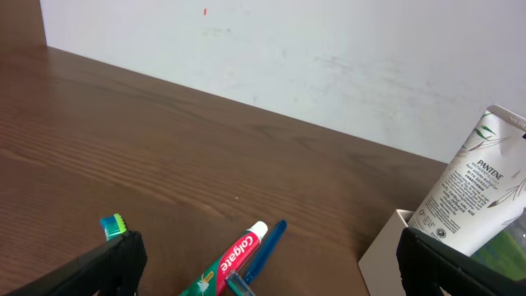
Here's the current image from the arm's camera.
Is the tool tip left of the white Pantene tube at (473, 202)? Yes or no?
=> yes
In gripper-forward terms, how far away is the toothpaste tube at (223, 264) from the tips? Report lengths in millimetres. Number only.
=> 106
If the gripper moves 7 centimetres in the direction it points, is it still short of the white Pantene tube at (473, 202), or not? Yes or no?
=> yes
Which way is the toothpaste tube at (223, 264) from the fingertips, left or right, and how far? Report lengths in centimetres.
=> left by 3.8
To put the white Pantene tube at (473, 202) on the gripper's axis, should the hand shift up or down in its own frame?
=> down
